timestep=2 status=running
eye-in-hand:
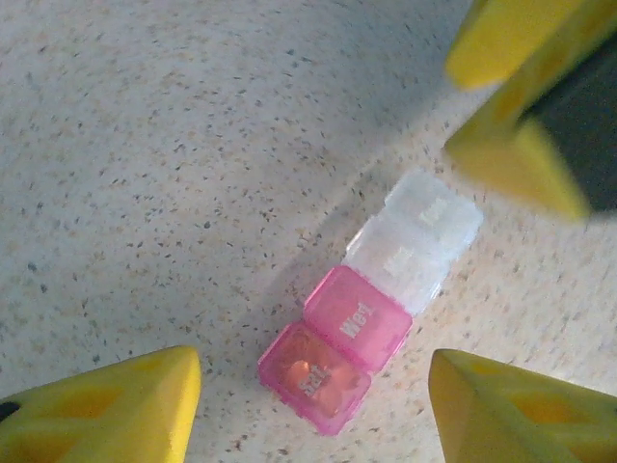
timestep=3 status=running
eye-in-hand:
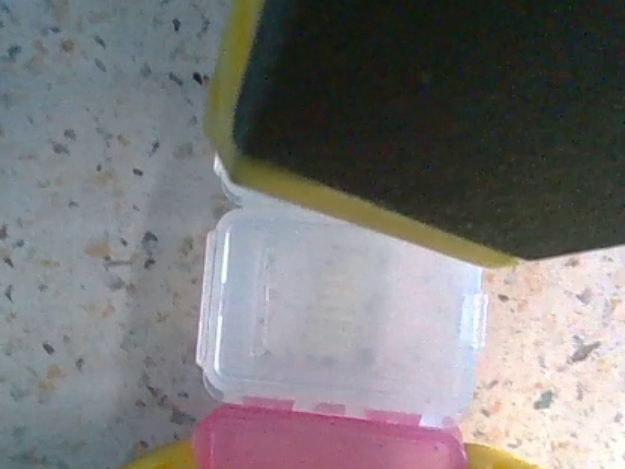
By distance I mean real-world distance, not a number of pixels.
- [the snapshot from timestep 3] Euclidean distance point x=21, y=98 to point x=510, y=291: 0.10 m
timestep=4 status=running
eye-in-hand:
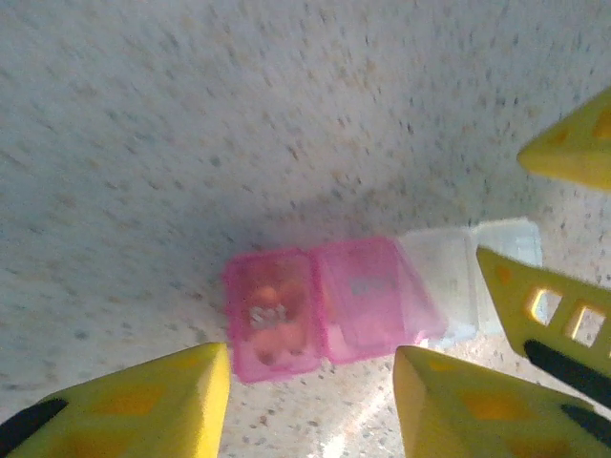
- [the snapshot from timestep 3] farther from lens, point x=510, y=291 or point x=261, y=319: Point x=510, y=291
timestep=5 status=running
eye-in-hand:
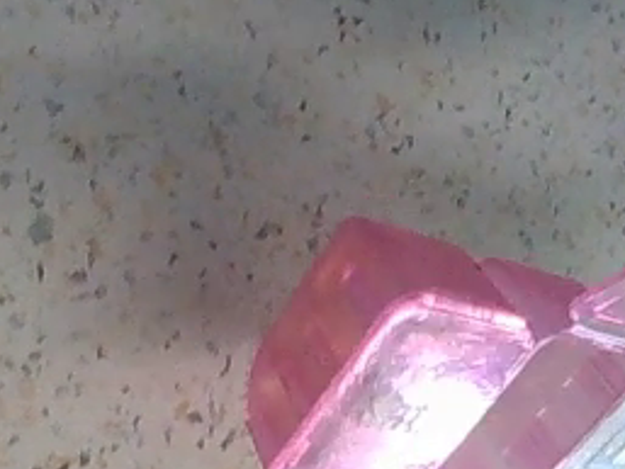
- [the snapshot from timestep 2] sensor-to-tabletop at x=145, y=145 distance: 0.19 m
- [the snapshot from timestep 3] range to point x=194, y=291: 0.11 m
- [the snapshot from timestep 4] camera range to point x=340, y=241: 0.14 m
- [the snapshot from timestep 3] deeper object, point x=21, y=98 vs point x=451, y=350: Point x=21, y=98
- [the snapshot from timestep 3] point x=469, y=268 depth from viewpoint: 0.08 m
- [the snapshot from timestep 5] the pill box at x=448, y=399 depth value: 0.14 m
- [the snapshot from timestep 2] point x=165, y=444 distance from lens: 0.08 m
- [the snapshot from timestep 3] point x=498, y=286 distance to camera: 0.11 m
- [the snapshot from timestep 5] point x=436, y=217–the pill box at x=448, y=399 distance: 0.07 m
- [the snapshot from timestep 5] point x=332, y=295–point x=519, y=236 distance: 0.10 m
